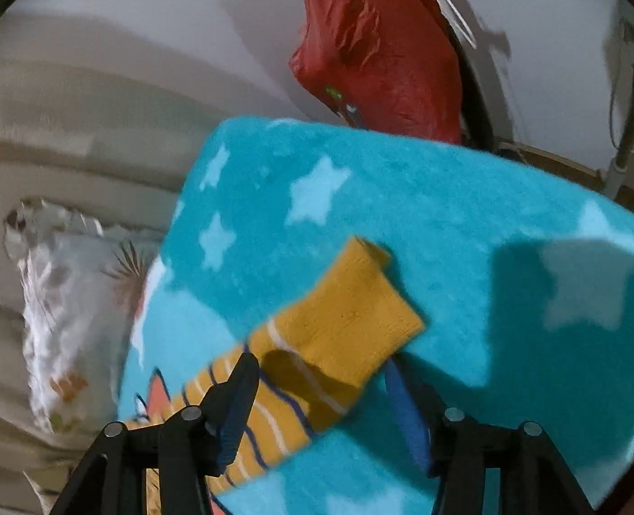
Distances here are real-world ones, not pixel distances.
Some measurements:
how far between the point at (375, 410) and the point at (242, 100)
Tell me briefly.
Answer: About 43.7 cm, straight-line.
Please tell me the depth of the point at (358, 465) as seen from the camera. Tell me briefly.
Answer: The camera is 10.0 cm from the point at (358, 465).
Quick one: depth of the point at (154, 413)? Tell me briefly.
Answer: It's roughly 25.6 cm from the lens.
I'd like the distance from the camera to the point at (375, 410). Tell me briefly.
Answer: Depth: 10.7 cm.
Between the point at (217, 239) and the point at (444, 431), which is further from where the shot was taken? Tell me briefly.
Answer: The farther one is the point at (217, 239).
